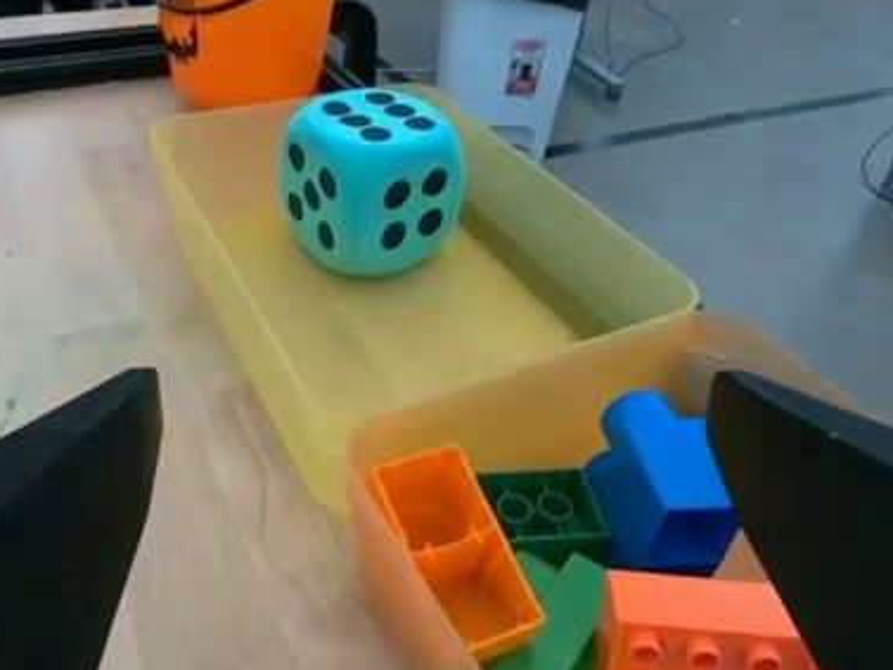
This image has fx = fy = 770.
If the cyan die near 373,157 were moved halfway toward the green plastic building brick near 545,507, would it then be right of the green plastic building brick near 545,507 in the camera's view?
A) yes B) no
B
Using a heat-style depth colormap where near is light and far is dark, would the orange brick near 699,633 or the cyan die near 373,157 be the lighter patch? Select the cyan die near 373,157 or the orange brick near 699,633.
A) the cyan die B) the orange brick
B
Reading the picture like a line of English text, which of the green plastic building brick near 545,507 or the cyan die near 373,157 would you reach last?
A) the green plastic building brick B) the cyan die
A
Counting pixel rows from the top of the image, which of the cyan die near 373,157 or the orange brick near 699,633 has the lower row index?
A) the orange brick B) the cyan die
B
